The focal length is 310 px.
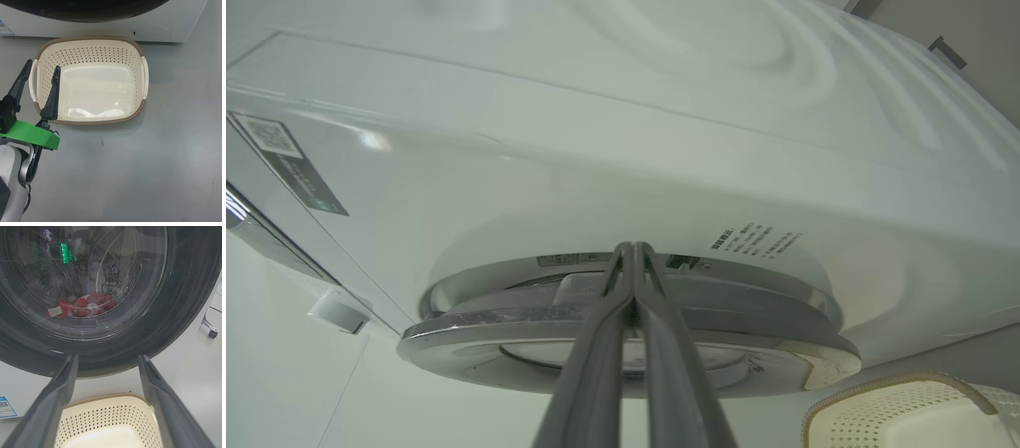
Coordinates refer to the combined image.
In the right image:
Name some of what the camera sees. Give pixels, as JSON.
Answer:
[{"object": "washing machine door", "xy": [486, 329]}]

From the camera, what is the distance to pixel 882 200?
5.84 inches

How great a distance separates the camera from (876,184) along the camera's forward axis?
0.153 meters
